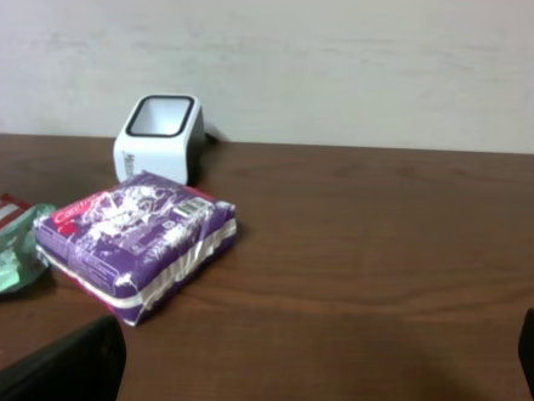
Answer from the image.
Operator: Left or right of the gripper: the teal packet?
Robot: Left
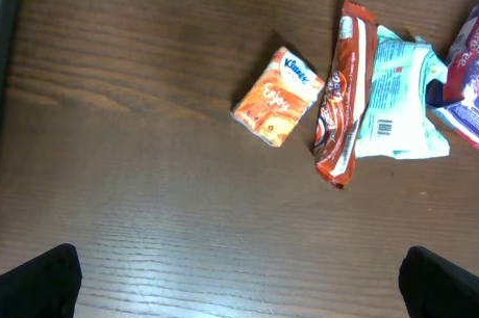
Operator: Left or right of the gripper: the teal packet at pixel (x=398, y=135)?
Robot: Right
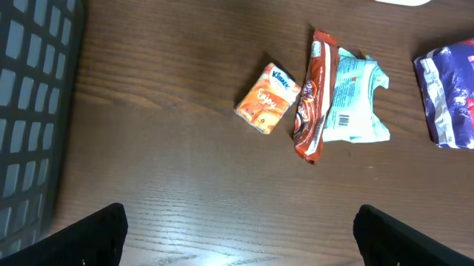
Operator: Left or right of the gripper: the teal packet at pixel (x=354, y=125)?
Robot: Right
